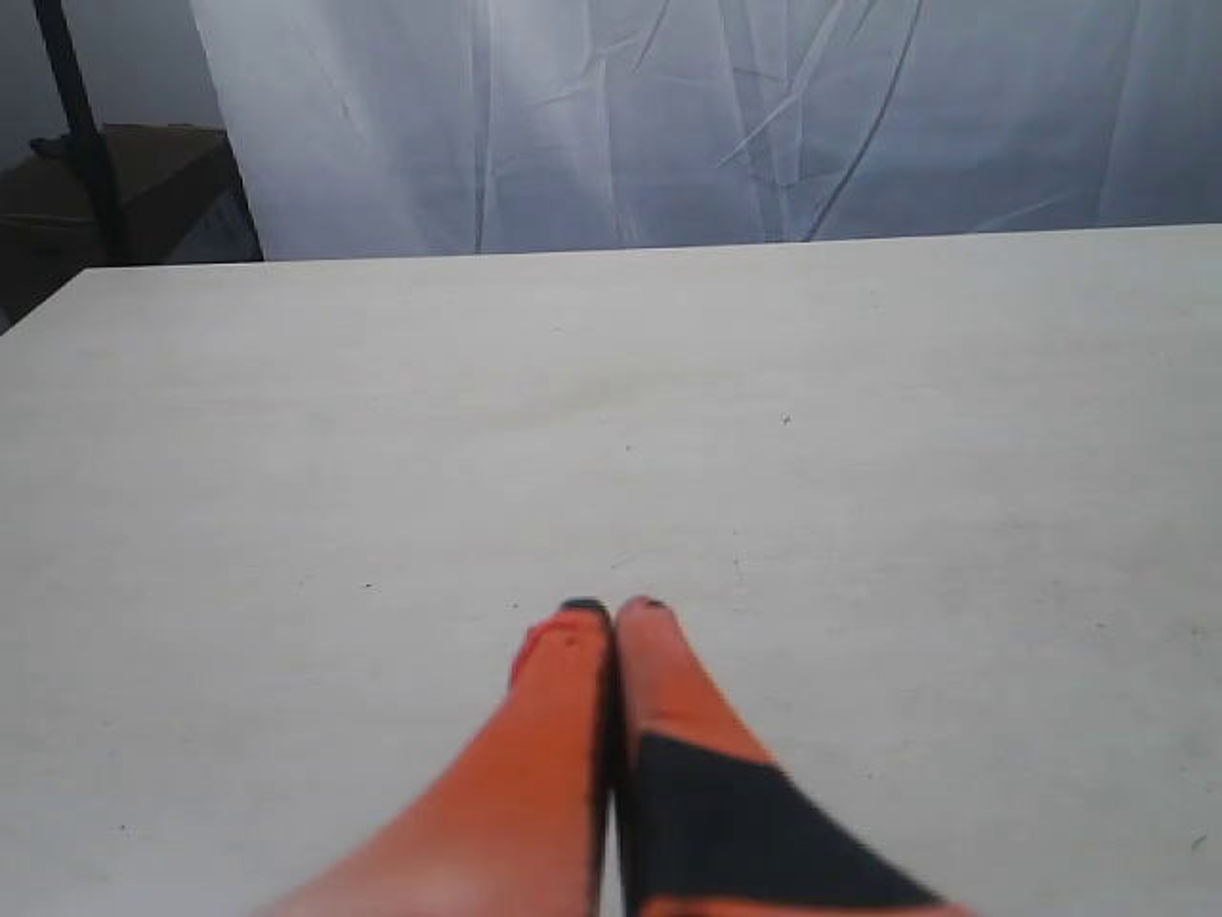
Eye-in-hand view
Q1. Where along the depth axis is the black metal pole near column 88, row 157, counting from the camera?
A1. about 30.9 inches

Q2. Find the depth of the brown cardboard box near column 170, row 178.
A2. about 34.1 inches

